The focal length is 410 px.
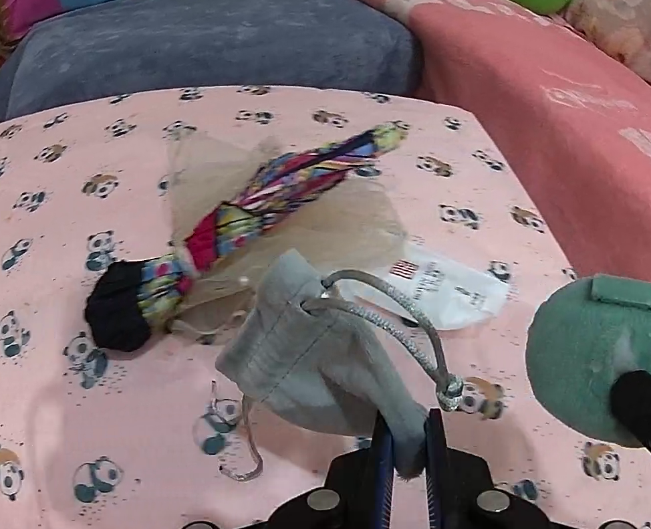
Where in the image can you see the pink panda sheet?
(40, 281)

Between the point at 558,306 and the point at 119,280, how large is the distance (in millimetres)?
214

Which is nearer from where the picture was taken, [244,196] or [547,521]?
[547,521]

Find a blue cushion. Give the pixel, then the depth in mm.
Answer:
[207, 47], 538 mm

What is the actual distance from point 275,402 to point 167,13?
77.1 cm

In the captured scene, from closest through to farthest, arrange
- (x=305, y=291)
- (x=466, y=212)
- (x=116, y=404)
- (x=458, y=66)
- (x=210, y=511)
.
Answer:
(x=305, y=291)
(x=210, y=511)
(x=116, y=404)
(x=466, y=212)
(x=458, y=66)

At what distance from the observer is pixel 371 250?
25.8 cm

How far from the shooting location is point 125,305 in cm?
20.8

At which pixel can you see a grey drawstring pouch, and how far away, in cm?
[301, 361], 12.5 cm

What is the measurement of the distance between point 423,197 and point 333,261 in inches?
5.72

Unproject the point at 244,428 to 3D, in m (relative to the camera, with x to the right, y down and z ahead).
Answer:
(-0.046, 0.086, 0.208)

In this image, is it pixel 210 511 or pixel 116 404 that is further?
pixel 116 404

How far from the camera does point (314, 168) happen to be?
0.237 m

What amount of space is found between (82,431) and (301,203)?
0.182 metres

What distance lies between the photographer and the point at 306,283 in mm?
121

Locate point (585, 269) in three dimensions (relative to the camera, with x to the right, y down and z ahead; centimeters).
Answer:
(35.0, -0.1, 47.8)

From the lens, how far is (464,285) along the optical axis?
0.879ft

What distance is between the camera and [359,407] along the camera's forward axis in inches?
4.69

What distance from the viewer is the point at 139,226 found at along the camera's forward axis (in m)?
0.286

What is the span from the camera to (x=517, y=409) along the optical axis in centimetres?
22.9

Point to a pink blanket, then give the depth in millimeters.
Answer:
(641, 180), 392 millimeters

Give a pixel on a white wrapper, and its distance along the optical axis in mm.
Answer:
(448, 294), 263 mm
